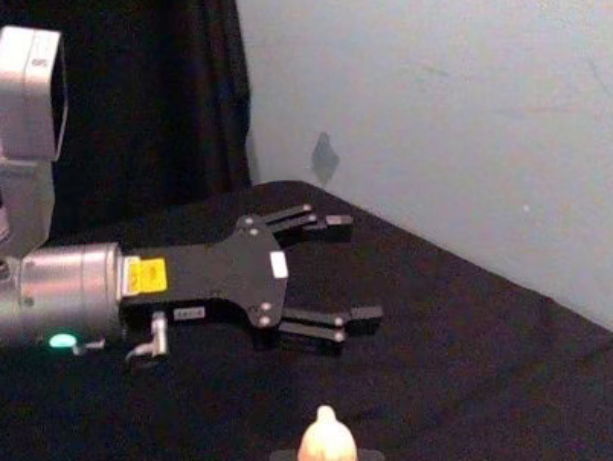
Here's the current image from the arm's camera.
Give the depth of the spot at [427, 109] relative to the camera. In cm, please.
~62.5 cm.
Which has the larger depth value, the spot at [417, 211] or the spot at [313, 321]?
The spot at [417, 211].
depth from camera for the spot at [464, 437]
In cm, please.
~39.5 cm.
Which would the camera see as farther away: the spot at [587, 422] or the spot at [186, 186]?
The spot at [186, 186].
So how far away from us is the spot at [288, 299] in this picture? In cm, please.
~57.9 cm.
